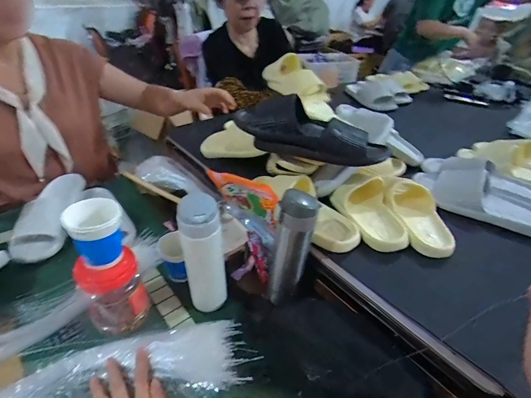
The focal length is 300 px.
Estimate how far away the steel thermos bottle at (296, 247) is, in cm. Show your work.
Opposite edges: (302, 191), (275, 305)
Real size across the view ~ 20.4 cm
Size in the image = sqrt((302 - 275)**2 + (305 - 191)**2) = 117 px
Distance = focal length * real size / size in the image = 300 * 20.4 / 117 = 52.3 cm
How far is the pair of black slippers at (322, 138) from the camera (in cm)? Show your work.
Opposite edges: (233, 119), (389, 149)
Real size across the view ~ 31.4 cm
Size in the image = sqrt((389 - 233)**2 + (149 - 119)**2) = 159 px
Distance = focal length * real size / size in the image = 300 * 31.4 / 159 = 59.2 cm
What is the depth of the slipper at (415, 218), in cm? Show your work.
Opposite edges: (394, 177), (445, 258)
Real size across the view ~ 18.6 cm
Size in the image = sqrt((445 - 394)**2 + (258 - 177)**2) = 96 px
Distance = focal length * real size / size in the image = 300 * 18.6 / 96 = 58.1 cm
